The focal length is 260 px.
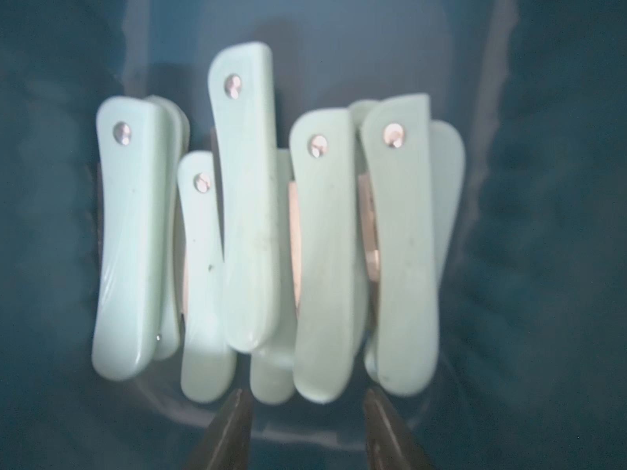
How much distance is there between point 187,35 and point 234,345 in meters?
0.116

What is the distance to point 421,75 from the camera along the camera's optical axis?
4.16 inches

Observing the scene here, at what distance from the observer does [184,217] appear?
0.105 meters

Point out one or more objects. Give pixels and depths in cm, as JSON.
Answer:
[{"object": "pale teal fruit knives", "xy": [251, 204], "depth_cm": 8.9}]

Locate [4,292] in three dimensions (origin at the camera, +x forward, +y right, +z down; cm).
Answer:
(8.4, -10.3, 1.8)

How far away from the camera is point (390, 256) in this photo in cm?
8.7

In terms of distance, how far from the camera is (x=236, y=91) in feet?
0.295

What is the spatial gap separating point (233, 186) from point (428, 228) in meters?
0.066

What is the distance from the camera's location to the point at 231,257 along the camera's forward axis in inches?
3.59

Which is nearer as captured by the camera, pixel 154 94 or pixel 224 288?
pixel 224 288

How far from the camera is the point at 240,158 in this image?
0.090 meters

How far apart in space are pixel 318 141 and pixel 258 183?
2.4 centimetres

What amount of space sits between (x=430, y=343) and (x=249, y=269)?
64 mm

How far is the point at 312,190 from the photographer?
87mm

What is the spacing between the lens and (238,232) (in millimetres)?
90

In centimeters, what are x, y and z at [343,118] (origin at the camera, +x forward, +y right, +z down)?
(8.6, 1.0, -3.5)

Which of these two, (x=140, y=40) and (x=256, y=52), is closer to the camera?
(x=256, y=52)
